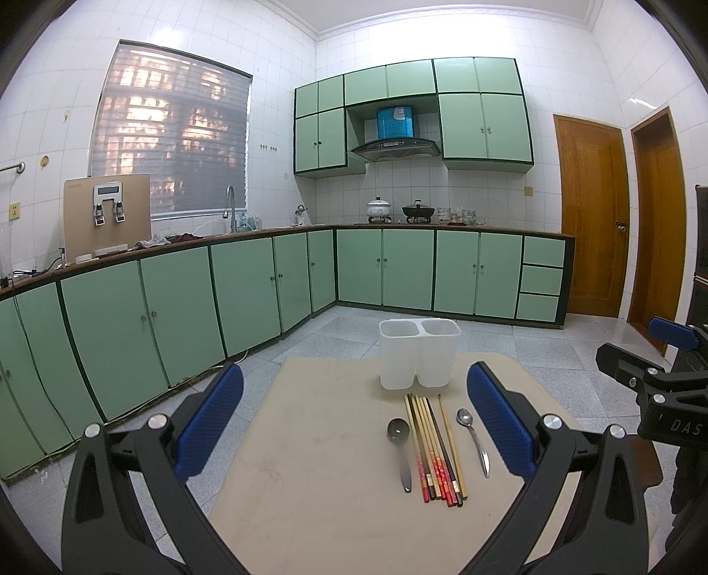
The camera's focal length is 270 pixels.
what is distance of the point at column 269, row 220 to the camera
about 244.8 centimeters
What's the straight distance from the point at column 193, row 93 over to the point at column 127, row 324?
about 176.8 centimeters
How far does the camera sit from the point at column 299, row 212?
about 273.2 centimeters
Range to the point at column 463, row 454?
about 32.3 centimeters
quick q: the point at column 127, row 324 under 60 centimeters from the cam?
no
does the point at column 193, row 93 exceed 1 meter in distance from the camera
yes
